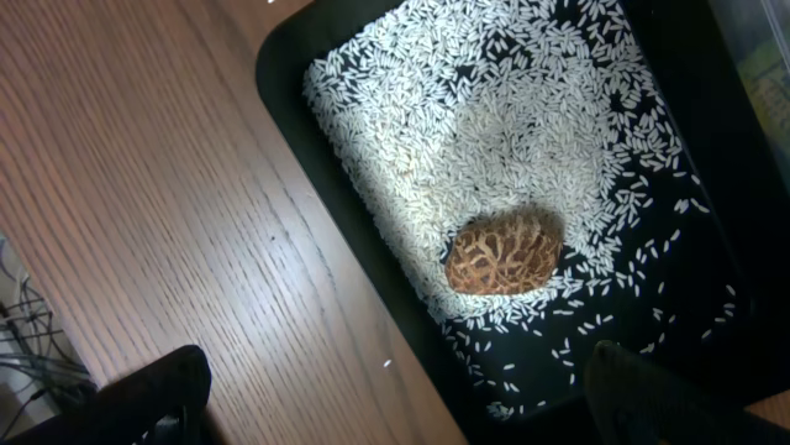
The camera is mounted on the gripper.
**What's the approach-axis offset to the shallow black tray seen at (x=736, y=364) from the fingertips in mm?**
96

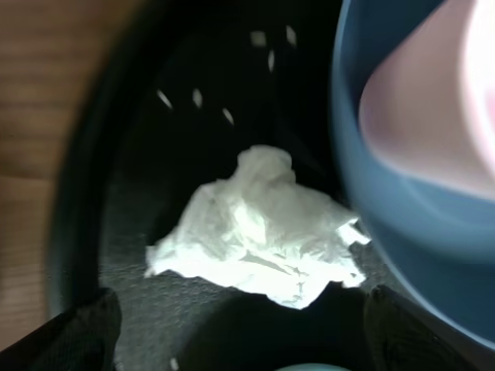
**What's the approach-axis offset to the light-blue bowl seen at (x=475, y=253) from the fingertips in mm?**
64

